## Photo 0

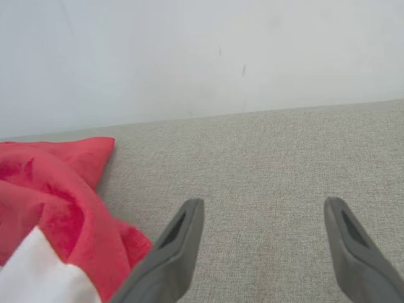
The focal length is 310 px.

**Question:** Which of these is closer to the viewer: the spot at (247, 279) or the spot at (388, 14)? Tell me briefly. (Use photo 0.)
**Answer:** The closer one is the spot at (247, 279).

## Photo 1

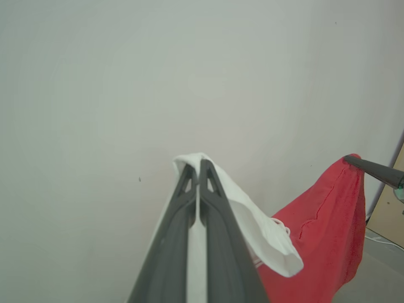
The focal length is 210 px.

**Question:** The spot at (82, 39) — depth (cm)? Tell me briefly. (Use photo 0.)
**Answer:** I'd say 55.4 centimeters.

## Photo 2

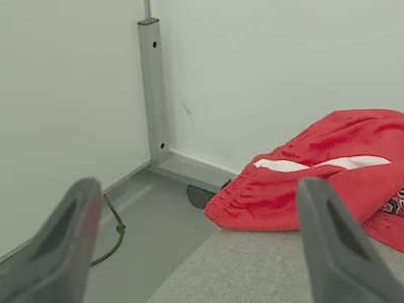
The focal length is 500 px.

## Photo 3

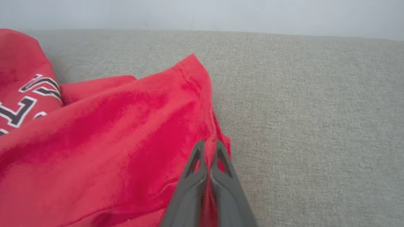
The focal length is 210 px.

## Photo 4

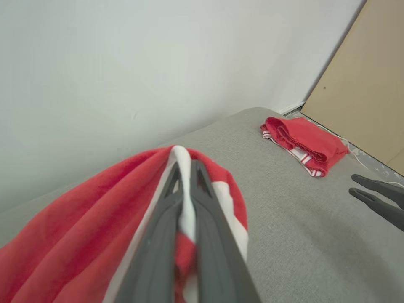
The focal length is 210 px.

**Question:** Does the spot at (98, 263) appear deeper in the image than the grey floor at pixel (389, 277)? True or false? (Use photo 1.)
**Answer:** False

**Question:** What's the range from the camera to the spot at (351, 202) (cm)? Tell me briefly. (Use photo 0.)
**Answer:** Approximately 19.8 centimeters.

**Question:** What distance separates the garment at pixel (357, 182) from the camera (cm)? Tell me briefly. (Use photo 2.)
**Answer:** About 37.6 centimeters from the camera.

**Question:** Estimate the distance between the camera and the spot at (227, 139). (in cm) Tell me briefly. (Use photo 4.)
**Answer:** It's 49.4 centimeters away.

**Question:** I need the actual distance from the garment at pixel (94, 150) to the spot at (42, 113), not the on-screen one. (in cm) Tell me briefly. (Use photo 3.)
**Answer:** Straight line: 5.6 centimeters.

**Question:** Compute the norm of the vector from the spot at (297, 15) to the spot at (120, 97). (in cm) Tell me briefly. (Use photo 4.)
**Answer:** Close to 60.1 centimeters.

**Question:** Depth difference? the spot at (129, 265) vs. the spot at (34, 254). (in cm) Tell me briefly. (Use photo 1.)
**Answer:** It's 8.8 centimeters deeper.

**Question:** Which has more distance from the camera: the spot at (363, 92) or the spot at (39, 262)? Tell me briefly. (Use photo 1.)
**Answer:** The spot at (363, 92) sits farther back.

